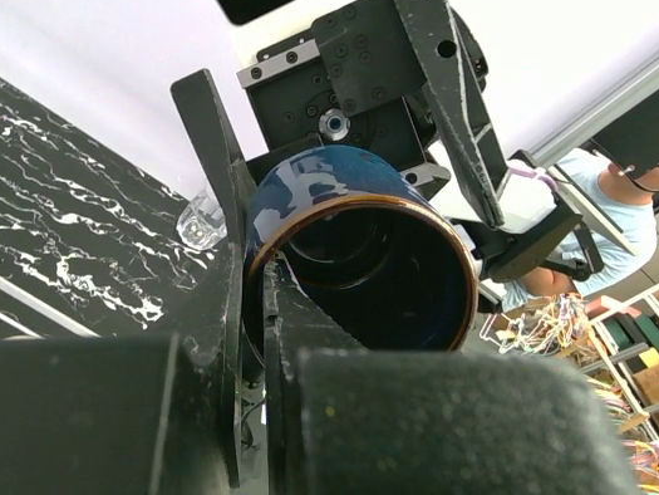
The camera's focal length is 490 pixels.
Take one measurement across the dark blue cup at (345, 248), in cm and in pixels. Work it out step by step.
True size: about 5.7 cm
Opposite edges: (247, 252), (464, 245)
Size in pixels = sqrt((464 - 247)^2 + (252 - 245)^2) = 217 px
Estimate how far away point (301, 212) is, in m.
0.131
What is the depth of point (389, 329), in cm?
15.7
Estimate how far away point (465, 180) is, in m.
0.182
